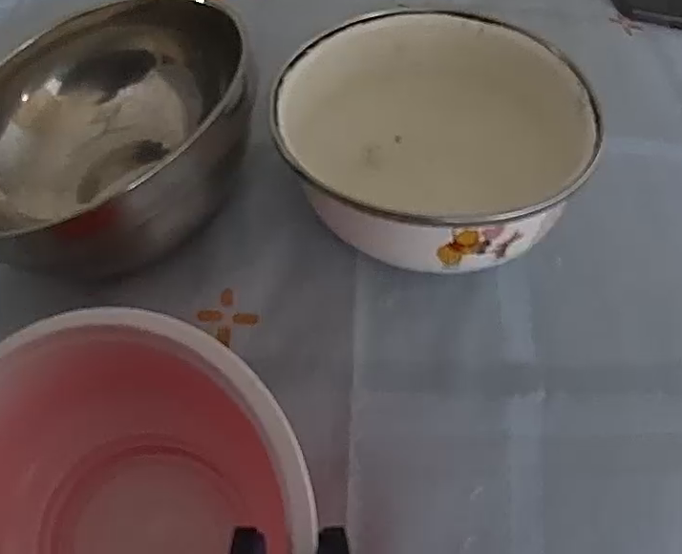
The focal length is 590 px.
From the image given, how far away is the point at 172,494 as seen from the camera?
0.160 metres

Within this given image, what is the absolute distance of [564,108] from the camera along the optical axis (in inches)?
7.32

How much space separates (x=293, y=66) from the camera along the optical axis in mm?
194

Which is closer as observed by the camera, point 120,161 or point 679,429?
point 679,429

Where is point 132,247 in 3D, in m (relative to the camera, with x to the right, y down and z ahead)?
(-0.065, -0.011, 0.178)

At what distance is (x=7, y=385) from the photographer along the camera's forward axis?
14.1 centimetres

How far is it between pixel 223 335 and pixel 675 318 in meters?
0.158

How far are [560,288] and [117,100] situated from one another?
7.04 inches

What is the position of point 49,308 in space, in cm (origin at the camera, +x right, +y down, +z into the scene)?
(-11.3, 0.9, 20.8)

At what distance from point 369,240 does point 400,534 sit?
0.086 metres

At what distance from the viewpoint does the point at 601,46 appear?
0.266 metres

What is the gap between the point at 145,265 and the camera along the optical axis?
198 millimetres

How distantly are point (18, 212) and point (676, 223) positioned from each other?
252 mm

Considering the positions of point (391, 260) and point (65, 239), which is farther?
point (391, 260)

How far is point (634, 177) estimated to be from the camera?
217mm

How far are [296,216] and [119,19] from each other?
0.115 m

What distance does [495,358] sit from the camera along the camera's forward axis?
0.592ft

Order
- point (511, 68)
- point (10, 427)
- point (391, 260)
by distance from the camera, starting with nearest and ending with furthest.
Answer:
1. point (10, 427)
2. point (391, 260)
3. point (511, 68)

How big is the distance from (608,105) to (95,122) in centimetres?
21.8

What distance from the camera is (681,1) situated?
284 millimetres

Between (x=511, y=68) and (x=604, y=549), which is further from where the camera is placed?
(x=511, y=68)

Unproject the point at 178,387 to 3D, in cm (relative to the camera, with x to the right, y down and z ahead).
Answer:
(-4.3, 2.9, 14.9)

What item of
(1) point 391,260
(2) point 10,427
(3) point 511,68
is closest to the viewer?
(2) point 10,427
